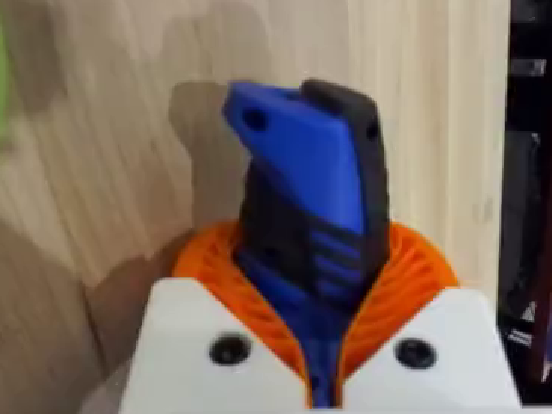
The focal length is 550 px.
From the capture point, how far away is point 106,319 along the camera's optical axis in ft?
0.577

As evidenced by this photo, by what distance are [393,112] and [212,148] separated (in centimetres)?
12.3

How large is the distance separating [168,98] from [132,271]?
5.6 centimetres

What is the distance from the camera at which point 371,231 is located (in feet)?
0.552

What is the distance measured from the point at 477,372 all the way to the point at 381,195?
63mm

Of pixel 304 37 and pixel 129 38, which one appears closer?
pixel 129 38

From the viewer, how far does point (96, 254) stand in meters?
0.168

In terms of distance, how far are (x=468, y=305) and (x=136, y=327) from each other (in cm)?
10.6

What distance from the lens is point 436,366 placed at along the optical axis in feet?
0.414

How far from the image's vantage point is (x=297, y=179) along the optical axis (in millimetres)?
173

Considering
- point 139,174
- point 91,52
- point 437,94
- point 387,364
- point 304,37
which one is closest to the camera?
point 387,364

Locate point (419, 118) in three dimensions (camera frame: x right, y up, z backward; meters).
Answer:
(0.079, 0.049, -0.301)

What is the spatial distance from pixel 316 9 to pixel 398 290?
12.3 centimetres

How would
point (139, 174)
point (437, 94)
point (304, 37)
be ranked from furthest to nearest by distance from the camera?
point (437, 94), point (304, 37), point (139, 174)

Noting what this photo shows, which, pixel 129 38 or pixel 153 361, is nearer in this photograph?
pixel 153 361

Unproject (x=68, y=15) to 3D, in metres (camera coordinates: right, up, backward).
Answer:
(-0.054, 0.050, -0.146)

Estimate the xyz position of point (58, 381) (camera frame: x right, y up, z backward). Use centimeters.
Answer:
(-6.4, -5.2, -16.7)

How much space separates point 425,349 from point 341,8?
153 millimetres

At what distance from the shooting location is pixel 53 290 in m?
0.160

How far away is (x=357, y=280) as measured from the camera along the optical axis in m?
0.167

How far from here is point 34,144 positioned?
0.481ft

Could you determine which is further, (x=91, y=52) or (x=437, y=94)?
(x=437, y=94)

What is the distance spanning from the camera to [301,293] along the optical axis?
0.169 meters
